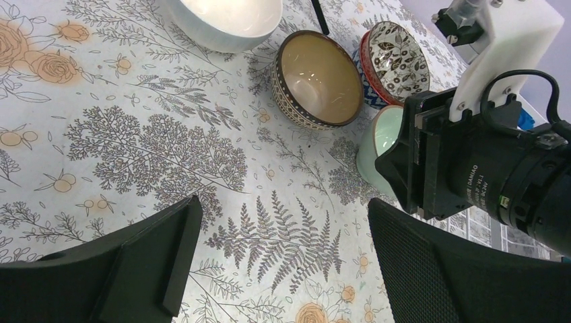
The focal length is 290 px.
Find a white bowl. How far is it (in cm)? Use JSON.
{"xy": [198, 17], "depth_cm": 24.3}
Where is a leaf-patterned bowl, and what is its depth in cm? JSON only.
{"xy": [395, 60], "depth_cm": 42.1}
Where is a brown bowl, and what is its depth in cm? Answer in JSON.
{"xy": [316, 80], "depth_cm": 36.1}
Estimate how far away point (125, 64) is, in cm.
26.6
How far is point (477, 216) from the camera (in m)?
0.50
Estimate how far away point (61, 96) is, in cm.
23.3
